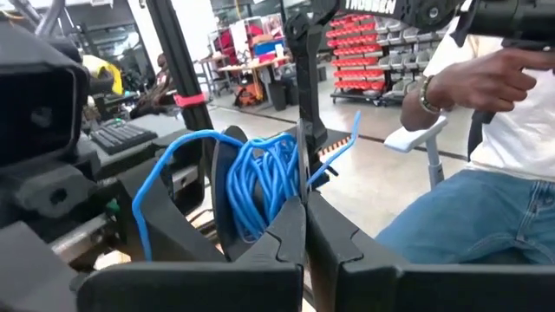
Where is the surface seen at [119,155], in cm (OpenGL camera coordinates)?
(-49.5, 0.9, -86.0)

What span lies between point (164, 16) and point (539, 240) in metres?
0.954

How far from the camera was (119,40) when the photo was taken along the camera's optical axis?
4.524 m

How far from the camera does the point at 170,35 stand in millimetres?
481

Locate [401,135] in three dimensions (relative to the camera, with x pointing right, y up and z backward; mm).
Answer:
(396, 75, -916)

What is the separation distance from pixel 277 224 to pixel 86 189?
0.101 metres

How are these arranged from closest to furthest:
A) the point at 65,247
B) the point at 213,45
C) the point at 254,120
the point at 65,247
the point at 254,120
the point at 213,45

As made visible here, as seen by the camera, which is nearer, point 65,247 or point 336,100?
point 65,247

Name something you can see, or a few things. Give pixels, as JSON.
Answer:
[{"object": "blue cord", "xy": [259, 181]}]

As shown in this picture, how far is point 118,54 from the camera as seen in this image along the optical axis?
4529mm

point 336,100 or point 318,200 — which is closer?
point 318,200

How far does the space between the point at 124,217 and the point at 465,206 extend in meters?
0.826

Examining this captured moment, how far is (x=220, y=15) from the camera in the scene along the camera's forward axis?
17.092 feet

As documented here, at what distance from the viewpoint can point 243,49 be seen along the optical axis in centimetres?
491.7

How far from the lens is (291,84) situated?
450.2 centimetres

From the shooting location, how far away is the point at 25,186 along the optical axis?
0.357 feet

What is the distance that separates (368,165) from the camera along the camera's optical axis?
2.395m

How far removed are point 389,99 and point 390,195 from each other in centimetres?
191.9
